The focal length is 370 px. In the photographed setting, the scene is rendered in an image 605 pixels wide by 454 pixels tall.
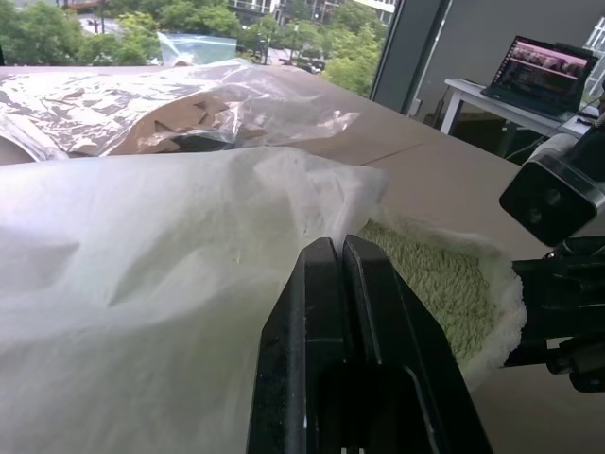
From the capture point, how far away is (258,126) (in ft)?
1.323

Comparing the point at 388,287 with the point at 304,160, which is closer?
the point at 388,287

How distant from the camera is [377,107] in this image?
69.6 centimetres

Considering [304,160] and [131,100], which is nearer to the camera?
[304,160]

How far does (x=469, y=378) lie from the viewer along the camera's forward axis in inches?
3.93

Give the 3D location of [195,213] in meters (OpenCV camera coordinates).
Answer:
(-0.035, -0.006, 0.122)

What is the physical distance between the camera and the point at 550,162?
167 millimetres

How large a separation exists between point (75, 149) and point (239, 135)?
0.477 feet

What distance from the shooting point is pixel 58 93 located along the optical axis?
1.112ft

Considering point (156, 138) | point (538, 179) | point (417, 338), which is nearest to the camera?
point (417, 338)

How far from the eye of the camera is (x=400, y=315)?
6.6 centimetres

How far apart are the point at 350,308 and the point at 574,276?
12.6 centimetres

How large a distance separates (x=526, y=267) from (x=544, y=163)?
52 millimetres

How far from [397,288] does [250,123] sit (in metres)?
0.355

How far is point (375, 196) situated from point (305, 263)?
5.5 centimetres

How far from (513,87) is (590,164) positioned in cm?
115.5

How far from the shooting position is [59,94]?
1.108 ft

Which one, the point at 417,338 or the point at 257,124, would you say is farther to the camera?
the point at 257,124

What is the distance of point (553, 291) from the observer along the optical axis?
0.146 m

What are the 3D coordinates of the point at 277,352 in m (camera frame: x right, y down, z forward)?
(-0.004, 0.020, 0.062)

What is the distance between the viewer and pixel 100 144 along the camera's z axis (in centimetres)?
29.3

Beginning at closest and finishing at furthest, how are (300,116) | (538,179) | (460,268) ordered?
(460,268)
(538,179)
(300,116)

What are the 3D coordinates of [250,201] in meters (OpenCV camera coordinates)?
(-0.018, -0.010, 0.128)
